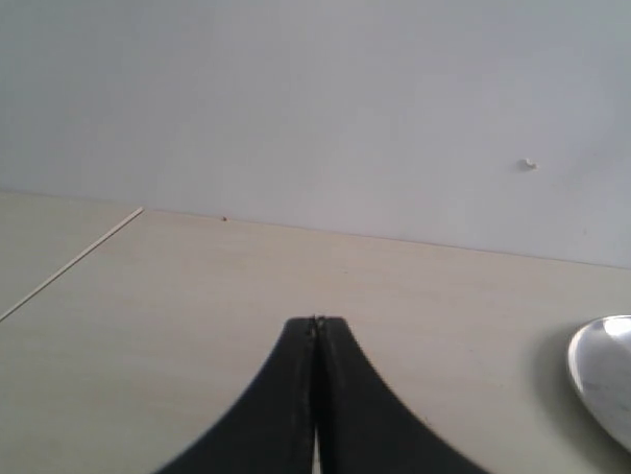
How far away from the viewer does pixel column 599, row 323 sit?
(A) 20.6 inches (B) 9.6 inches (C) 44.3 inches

(A)

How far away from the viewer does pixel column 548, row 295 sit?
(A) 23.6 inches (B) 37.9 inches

(A)

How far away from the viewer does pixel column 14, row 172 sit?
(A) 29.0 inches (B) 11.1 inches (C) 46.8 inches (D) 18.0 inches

(A)

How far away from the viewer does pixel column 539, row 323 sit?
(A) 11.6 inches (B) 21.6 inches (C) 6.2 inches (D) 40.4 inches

(B)

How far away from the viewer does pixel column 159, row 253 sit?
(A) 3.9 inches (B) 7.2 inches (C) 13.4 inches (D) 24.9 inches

(D)

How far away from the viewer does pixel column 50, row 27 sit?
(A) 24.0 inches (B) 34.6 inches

(A)

